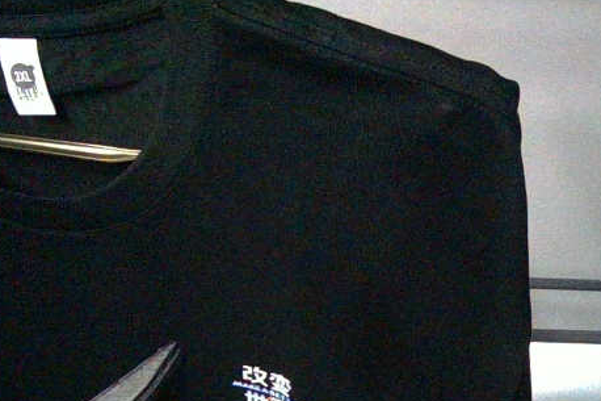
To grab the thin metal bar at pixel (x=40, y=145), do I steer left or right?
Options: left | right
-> left
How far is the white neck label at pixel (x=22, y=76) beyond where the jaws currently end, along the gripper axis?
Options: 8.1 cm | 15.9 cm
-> 15.9 cm
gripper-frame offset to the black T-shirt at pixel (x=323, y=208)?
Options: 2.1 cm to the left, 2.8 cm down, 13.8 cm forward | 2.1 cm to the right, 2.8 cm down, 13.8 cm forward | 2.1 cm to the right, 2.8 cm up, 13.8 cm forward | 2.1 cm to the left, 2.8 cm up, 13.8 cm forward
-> 2.1 cm to the left, 2.8 cm down, 13.8 cm forward
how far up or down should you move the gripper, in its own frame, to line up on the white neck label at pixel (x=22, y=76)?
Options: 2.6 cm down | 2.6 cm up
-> 2.6 cm up
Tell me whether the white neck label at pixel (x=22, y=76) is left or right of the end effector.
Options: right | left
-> left
